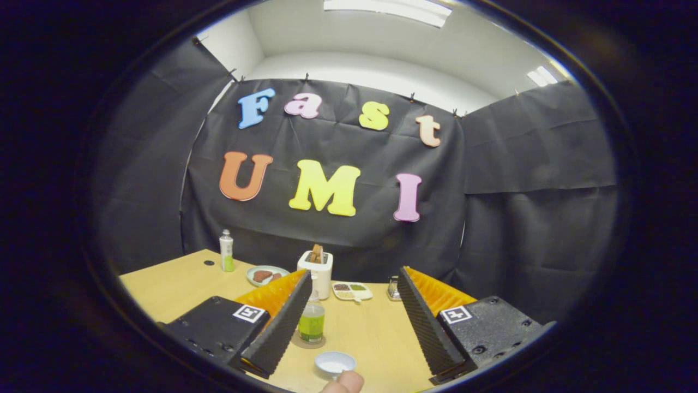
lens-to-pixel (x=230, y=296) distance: 384 millimetres
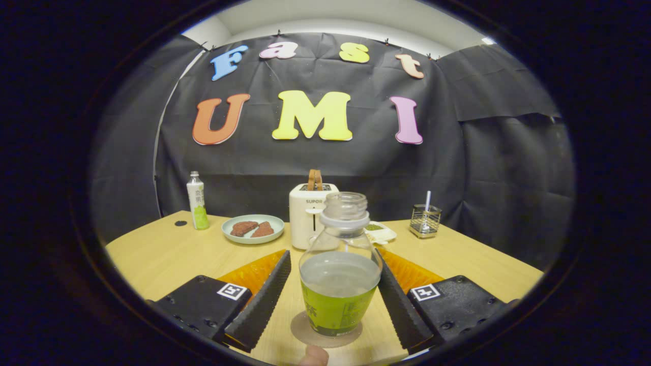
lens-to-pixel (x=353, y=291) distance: 82 millimetres
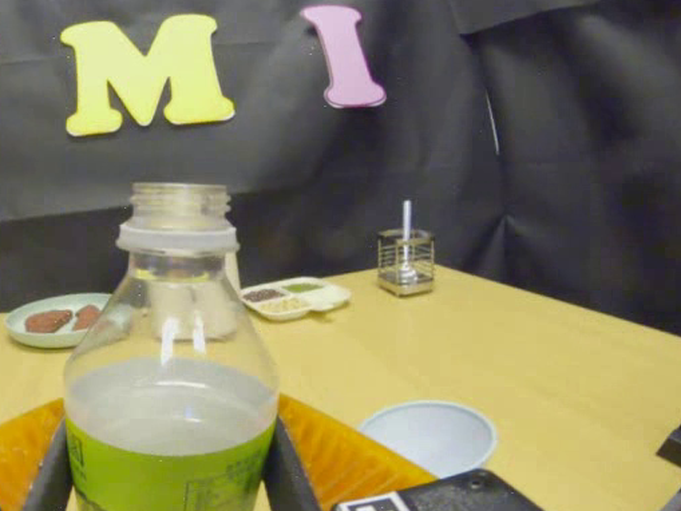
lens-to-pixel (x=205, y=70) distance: 779 millimetres
